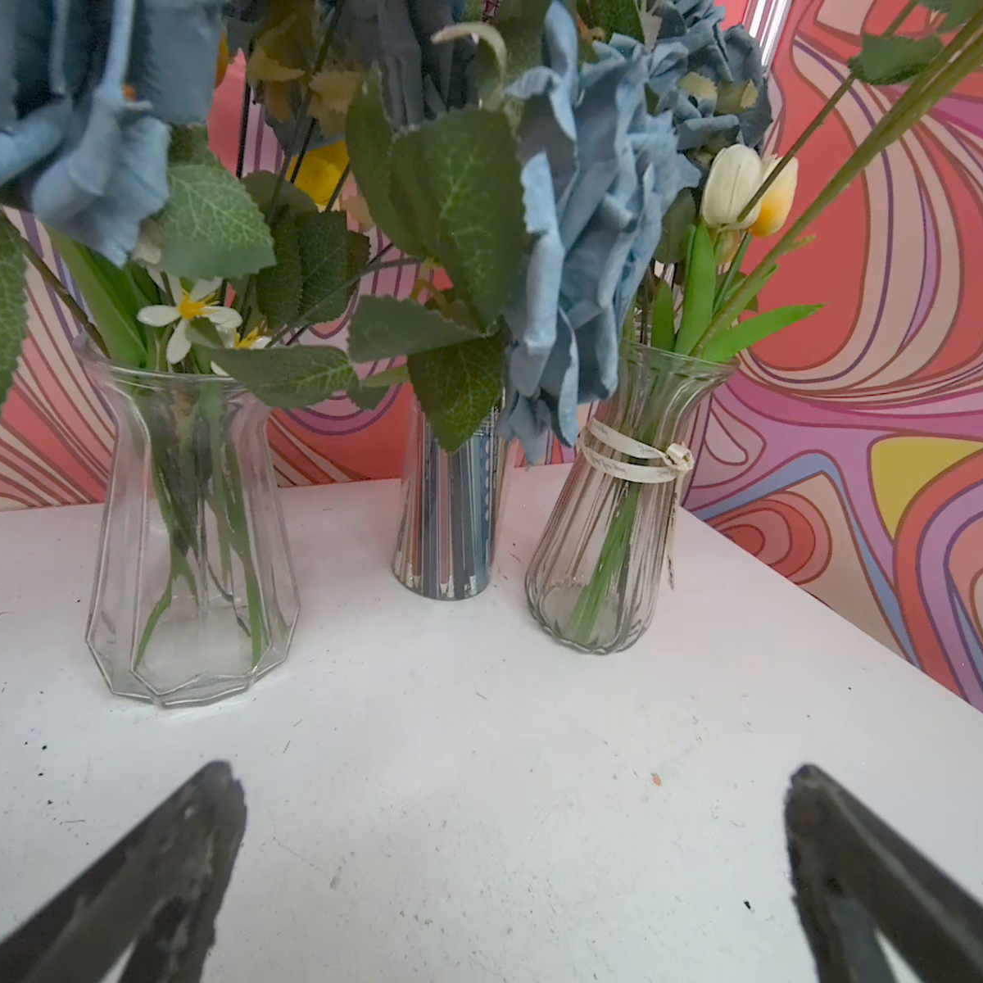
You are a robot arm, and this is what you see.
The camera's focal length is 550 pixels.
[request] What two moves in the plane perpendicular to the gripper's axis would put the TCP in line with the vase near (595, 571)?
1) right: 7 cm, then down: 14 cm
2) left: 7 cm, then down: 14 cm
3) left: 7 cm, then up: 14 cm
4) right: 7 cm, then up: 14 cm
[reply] 1
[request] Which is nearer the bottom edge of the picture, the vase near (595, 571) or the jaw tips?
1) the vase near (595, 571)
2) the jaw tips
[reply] 2
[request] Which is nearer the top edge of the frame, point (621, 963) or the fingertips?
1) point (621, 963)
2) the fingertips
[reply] 2
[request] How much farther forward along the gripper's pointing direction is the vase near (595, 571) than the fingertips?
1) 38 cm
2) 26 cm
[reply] 2
